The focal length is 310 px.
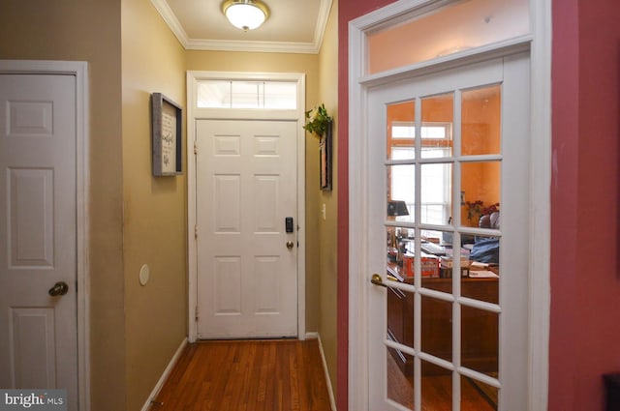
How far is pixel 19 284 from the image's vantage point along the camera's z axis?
1666mm

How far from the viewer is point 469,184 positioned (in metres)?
1.37

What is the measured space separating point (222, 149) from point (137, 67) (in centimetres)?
102

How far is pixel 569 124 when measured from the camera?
3.46 ft

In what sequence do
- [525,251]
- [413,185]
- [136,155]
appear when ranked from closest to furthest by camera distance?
[525,251] → [413,185] → [136,155]

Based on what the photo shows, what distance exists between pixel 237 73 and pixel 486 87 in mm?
2107

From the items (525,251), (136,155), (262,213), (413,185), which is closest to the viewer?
(525,251)

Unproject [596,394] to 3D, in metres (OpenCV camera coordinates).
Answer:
(0.99, 0.65, 1.08)

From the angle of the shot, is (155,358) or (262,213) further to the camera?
(262,213)

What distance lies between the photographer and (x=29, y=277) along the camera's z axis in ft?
5.48

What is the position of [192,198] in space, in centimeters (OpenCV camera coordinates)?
(-103, -6, 274)

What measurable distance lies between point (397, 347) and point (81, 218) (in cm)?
179

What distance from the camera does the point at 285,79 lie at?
9.15ft

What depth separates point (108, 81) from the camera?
164 cm

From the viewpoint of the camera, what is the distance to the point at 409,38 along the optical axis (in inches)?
60.6

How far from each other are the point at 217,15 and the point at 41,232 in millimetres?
1841

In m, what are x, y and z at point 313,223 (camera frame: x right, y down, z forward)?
(0.03, 0.17, 2.84)

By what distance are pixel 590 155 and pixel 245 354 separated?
258 cm

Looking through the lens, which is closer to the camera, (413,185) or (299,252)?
(413,185)

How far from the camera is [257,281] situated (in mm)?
2830

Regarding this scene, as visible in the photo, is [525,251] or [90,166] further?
[90,166]

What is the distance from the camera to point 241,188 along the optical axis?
9.12ft

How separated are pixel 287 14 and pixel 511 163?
74.5 inches
